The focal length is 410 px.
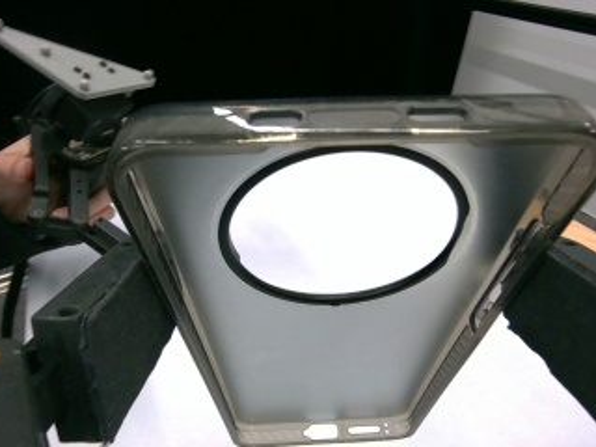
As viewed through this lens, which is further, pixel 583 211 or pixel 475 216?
pixel 583 211

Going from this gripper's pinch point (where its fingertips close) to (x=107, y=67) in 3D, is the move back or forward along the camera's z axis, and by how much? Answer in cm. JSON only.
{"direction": "forward", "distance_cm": 16.1}

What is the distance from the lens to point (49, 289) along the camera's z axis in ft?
1.297

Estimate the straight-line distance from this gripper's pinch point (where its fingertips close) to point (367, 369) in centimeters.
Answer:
3.5

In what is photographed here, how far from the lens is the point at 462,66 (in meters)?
1.718

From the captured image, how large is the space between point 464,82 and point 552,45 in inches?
15.31

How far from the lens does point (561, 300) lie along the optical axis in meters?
0.077

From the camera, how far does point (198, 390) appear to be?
0.303m

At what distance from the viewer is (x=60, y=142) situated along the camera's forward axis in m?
0.276

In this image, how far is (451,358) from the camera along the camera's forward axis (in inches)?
4.19

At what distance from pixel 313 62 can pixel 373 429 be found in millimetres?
1196

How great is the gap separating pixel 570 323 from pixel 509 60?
1.761m

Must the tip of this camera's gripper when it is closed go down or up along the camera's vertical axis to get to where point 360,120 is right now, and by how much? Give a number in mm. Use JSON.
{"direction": "up", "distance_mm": 21}

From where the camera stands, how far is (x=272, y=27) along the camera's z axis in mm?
1086

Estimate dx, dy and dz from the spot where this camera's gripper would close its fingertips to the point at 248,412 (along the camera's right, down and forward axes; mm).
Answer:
(-29, 61, 32)

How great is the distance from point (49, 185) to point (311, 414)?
233mm

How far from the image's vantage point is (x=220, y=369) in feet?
0.358

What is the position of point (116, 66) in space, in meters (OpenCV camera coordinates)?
(-0.123, -0.107, 0.276)

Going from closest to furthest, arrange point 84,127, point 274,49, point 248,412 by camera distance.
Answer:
point 248,412 → point 84,127 → point 274,49

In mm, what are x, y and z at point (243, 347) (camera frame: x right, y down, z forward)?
(-13, 30, 98)

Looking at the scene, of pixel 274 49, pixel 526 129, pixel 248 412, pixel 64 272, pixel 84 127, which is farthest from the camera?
pixel 274 49

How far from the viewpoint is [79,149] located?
279mm

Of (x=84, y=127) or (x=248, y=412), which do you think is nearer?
(x=248, y=412)

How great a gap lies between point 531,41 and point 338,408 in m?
1.699

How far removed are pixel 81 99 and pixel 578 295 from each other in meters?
0.286

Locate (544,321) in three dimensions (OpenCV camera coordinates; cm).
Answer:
(5.1, 2.0, 8.2)

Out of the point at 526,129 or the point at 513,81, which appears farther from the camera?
the point at 513,81
